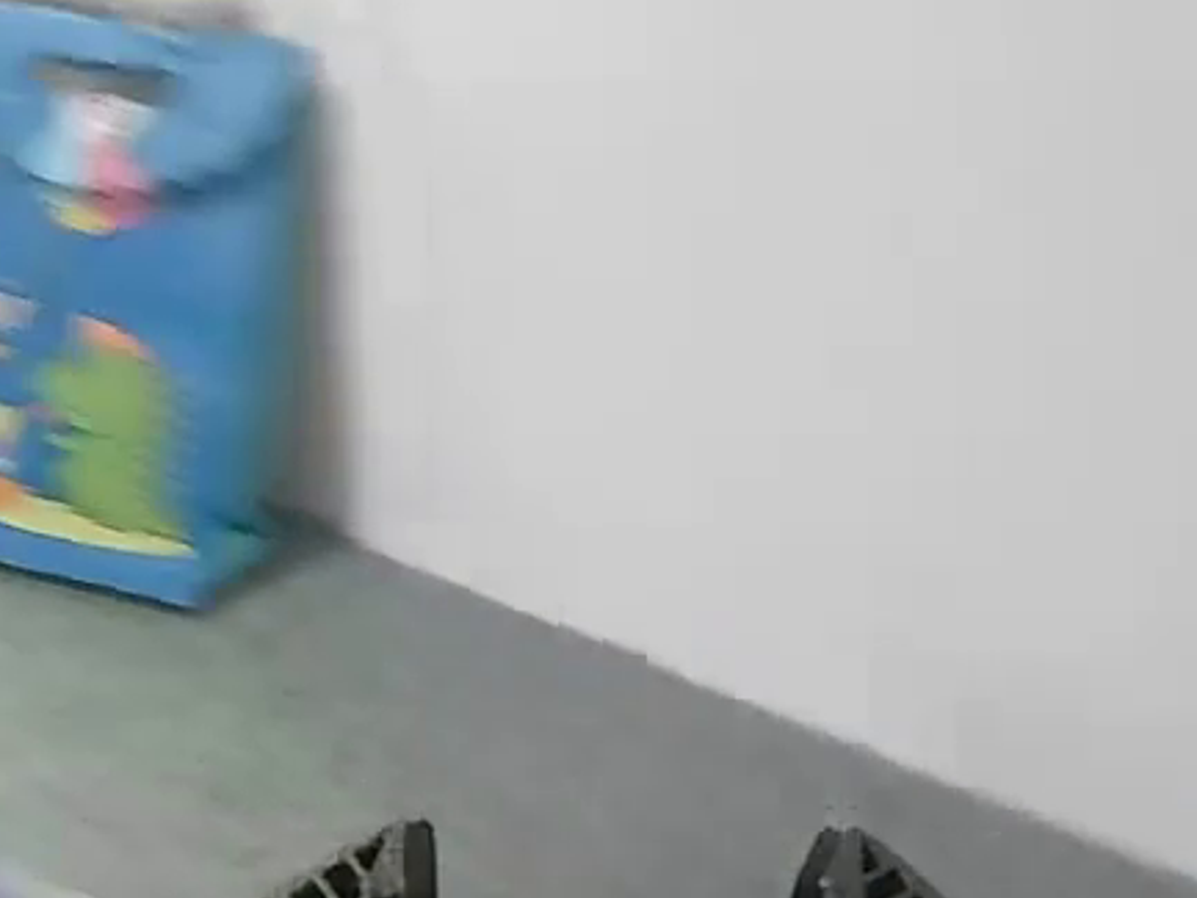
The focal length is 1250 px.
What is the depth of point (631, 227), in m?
0.52
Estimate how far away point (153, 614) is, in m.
0.58
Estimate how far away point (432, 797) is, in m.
0.47
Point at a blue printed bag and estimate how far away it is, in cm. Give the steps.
Pixel: (106, 335)
Opposite edges: (69, 579), (139, 28)
Span in the image = √((139 - 69)² + (579 - 28)²) = 555 px
Physical span ≈ 26.0 cm
Depth = focal length · physical span / span in the image = 1250 · 26.0 / 555 = 58.6 cm
